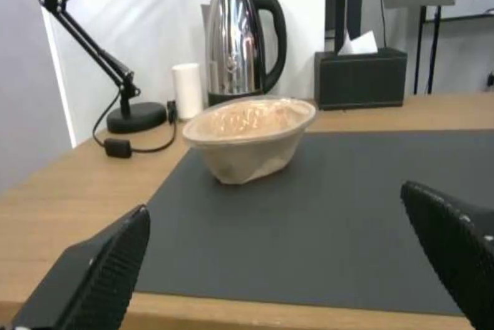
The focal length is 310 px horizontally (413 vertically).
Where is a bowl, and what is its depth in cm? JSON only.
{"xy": [262, 143], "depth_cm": 38.5}
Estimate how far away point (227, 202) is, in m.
0.39
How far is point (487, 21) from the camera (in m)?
2.48
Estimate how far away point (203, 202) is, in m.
0.39
